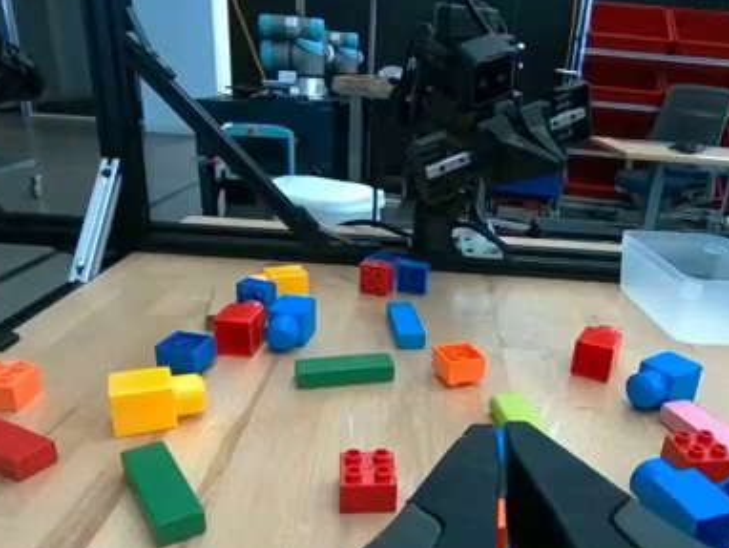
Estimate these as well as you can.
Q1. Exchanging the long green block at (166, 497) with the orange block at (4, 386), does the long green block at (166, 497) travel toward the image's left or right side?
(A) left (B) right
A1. A

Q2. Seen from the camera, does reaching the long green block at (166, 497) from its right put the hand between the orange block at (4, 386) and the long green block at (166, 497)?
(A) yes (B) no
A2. B

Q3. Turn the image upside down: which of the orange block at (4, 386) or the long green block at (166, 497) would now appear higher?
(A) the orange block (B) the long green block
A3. B

